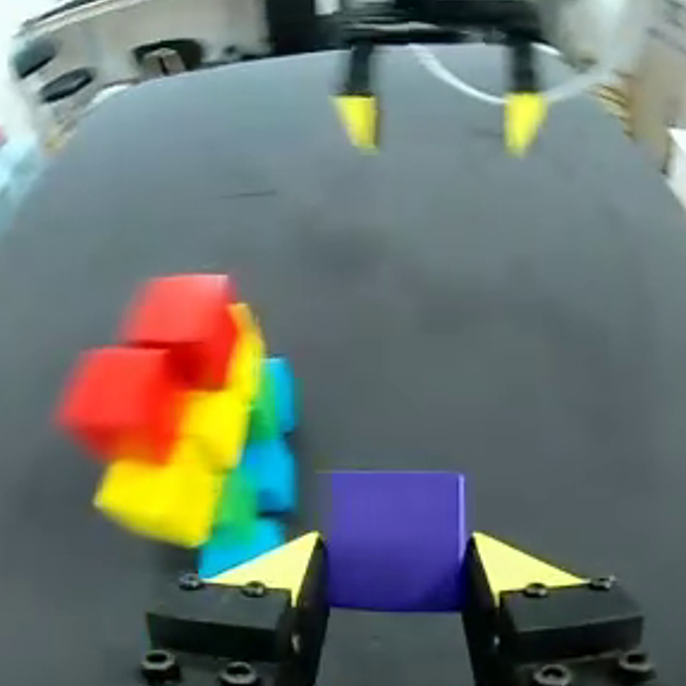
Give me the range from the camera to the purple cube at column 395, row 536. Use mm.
approx. 102 mm
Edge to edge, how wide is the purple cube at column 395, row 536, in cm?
approx. 3.0 cm
